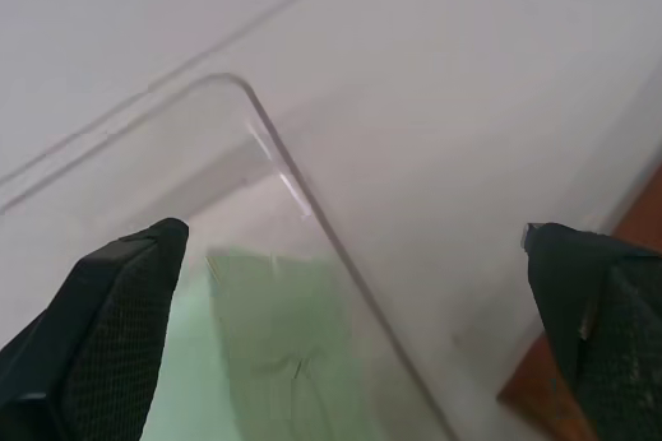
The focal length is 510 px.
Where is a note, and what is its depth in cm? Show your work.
Pixel: (287, 388)
Edge pixels: (228, 386), (353, 353)
Size in the image = √((353 - 228)² + (386 - 353)²) = 129 px
True size ≈ 4.1 cm
Depth = focal length × true size / size in the image = 510 × 4.1 / 129 = 16.2 cm
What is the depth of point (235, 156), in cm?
21.3
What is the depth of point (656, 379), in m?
0.06
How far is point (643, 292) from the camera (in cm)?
6.6
